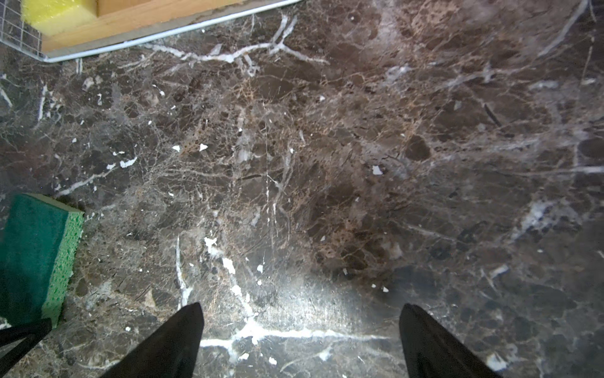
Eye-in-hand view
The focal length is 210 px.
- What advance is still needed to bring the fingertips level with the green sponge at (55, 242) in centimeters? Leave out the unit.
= 9.9
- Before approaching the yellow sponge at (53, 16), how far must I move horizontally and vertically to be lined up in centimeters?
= 24.1 left / 14.0 up
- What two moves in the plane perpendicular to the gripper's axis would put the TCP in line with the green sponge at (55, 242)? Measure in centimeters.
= 23.7 left / 4.2 down
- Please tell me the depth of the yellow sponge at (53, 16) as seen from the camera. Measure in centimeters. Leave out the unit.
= 20.7
